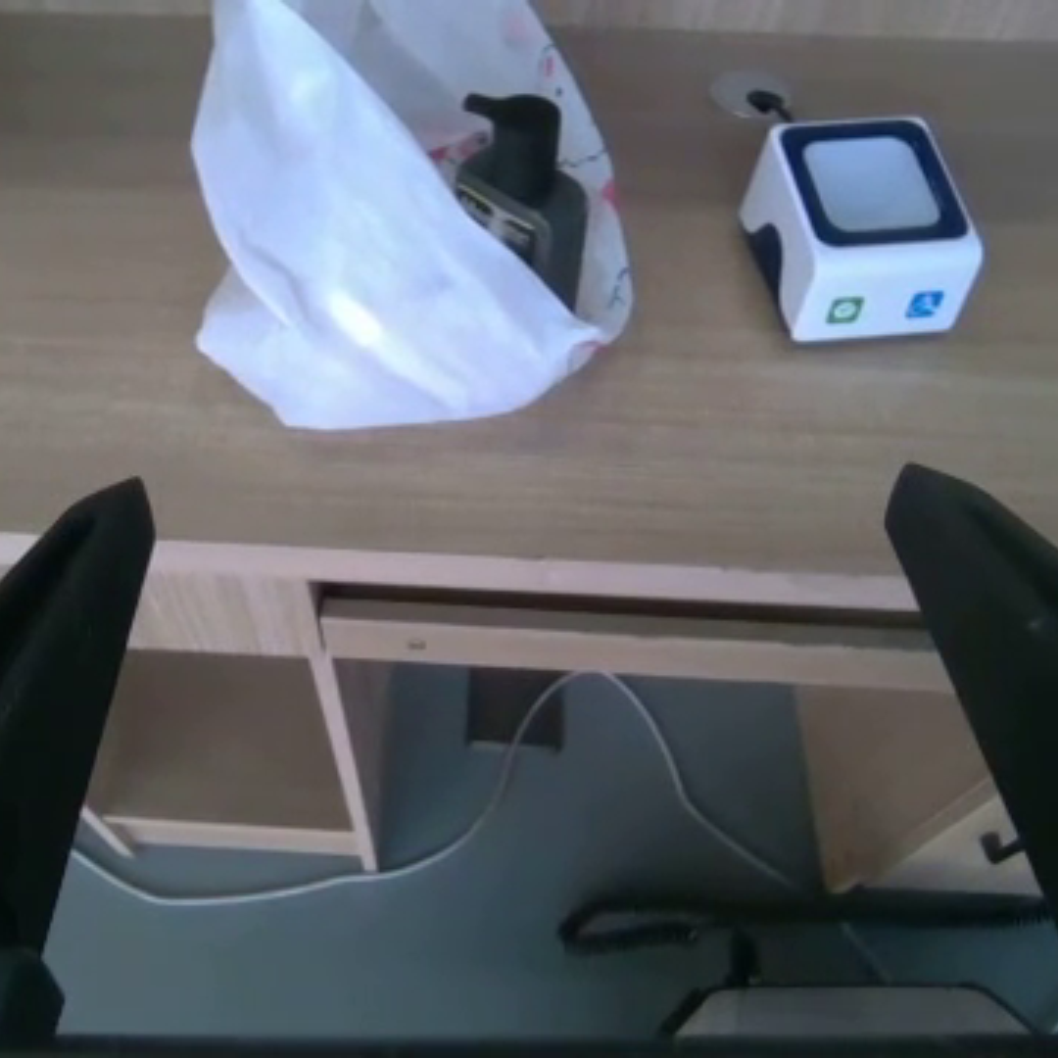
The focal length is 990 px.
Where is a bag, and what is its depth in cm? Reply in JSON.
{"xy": [383, 321], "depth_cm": 45.2}
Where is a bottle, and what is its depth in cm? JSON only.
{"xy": [521, 195], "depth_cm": 44.2}
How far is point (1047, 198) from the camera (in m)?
0.591
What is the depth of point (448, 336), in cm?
44.9
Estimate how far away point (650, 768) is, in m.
1.109
